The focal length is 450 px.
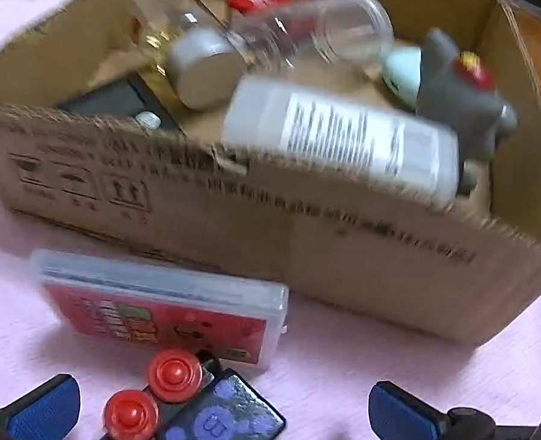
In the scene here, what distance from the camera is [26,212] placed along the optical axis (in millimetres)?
204

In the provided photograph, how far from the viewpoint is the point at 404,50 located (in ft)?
0.88

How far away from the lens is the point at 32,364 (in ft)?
0.54

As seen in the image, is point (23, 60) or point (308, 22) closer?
point (23, 60)

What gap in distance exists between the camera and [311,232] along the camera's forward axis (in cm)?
15.4

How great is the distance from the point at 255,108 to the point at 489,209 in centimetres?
14.1

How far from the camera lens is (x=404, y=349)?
0.18 m

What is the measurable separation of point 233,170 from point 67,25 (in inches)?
6.02

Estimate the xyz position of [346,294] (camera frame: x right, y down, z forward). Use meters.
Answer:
(0.031, 0.030, 0.178)

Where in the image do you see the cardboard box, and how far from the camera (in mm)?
[241,219], 160 mm

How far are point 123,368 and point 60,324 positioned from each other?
3.6cm

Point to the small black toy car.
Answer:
(190, 428)

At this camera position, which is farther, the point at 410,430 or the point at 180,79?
the point at 180,79

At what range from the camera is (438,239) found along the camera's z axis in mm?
137

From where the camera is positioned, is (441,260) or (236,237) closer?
(441,260)

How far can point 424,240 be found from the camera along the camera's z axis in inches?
5.51

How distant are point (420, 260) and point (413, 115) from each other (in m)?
0.14

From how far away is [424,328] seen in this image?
0.599ft

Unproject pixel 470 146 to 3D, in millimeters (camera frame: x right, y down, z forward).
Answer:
(81, -31, 168)
